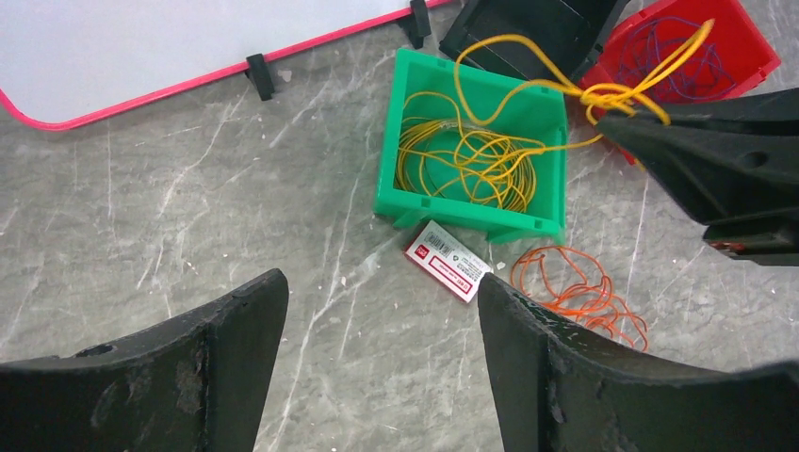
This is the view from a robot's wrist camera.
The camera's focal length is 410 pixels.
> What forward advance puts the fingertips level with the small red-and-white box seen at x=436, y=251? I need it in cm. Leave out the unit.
12.3
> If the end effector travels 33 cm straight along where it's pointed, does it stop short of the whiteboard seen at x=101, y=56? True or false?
False.
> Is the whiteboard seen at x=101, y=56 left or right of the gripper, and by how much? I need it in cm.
20.9 left
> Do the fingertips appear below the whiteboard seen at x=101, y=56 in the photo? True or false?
True.
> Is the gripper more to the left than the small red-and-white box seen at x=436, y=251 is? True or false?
True.
